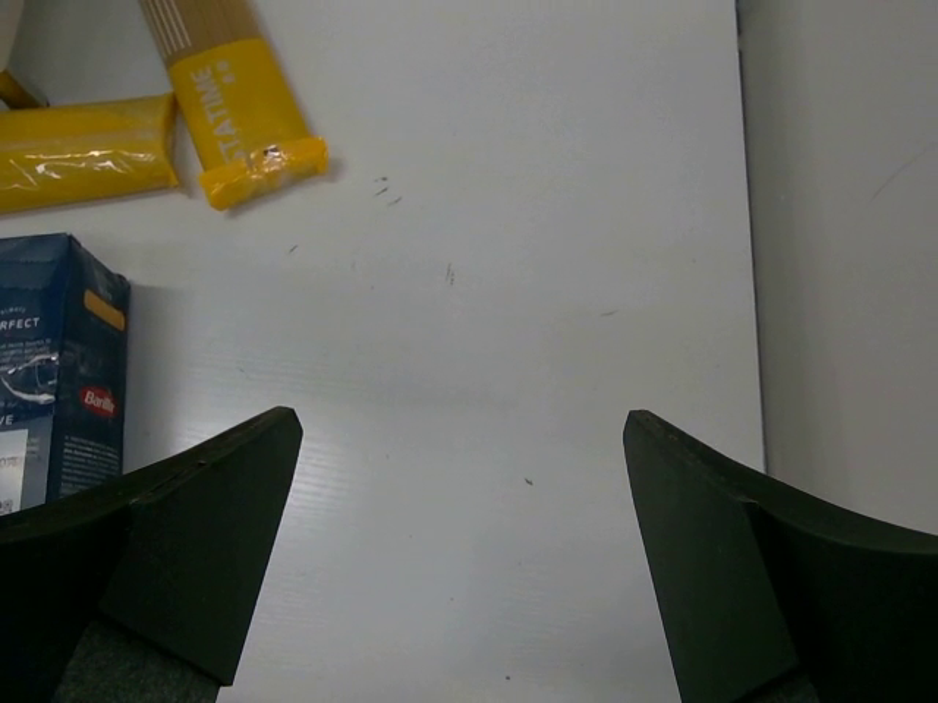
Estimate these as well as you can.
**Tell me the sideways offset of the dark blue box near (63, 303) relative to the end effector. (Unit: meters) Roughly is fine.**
0.24 meters left.

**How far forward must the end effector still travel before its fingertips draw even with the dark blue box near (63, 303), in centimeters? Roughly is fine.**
15 centimeters.

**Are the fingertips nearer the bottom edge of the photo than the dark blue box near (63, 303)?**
Yes.

